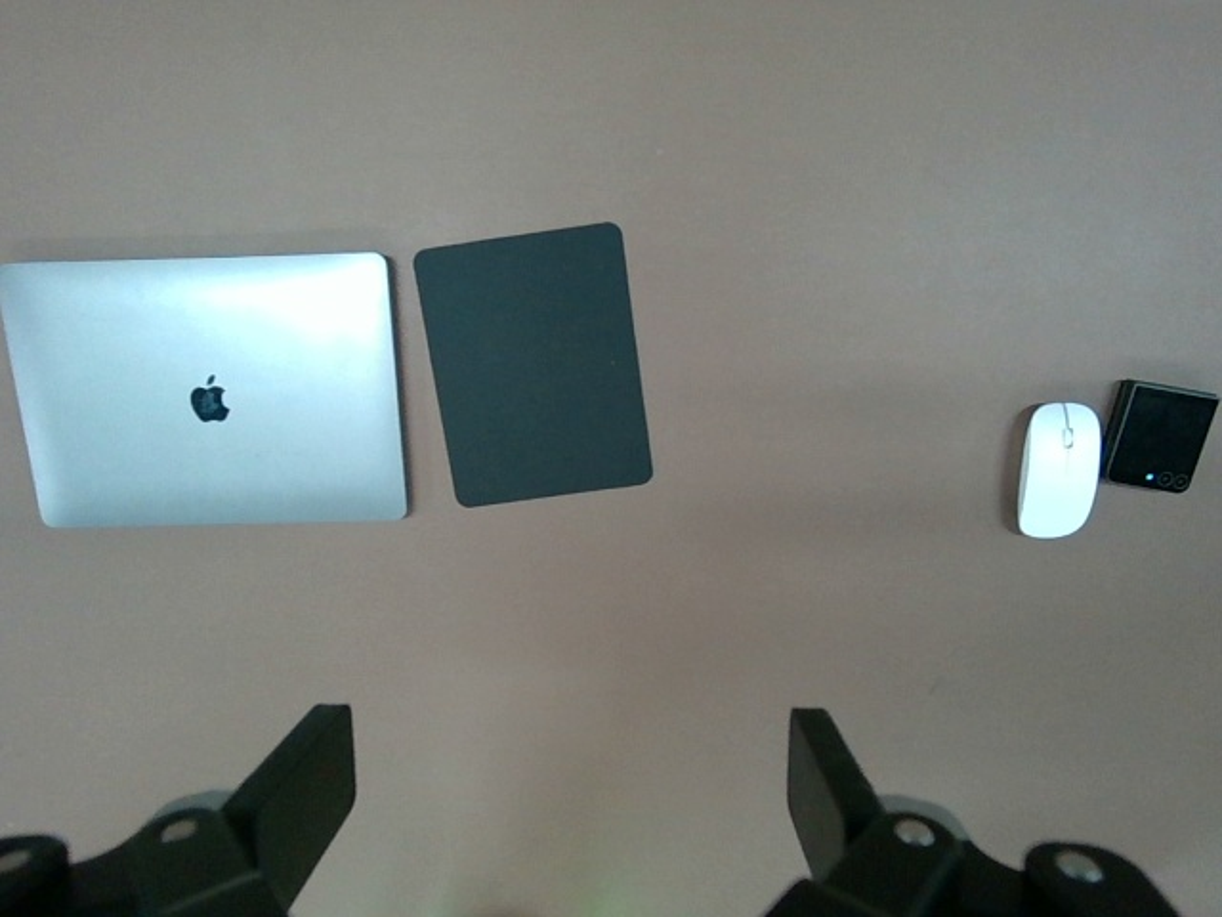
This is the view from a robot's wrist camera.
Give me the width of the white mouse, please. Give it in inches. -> Approximately 2.5 inches.
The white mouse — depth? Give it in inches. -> That's 23.0 inches.
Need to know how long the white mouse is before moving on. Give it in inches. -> I make the white mouse about 4.4 inches.
